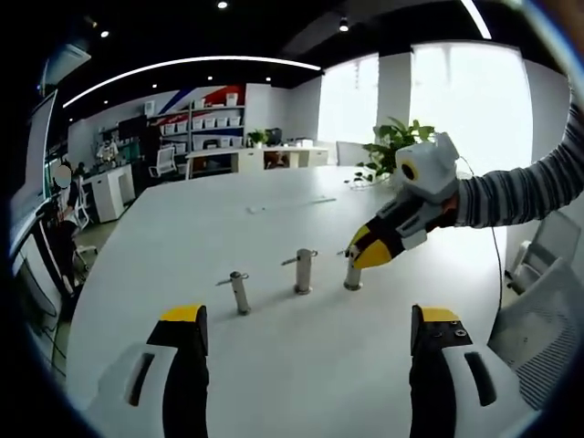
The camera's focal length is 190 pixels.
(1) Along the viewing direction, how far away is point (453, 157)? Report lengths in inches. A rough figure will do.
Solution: Approximately 6 inches.
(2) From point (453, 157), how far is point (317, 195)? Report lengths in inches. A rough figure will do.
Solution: Approximately 21 inches.
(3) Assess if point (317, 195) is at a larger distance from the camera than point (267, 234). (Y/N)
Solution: Y.
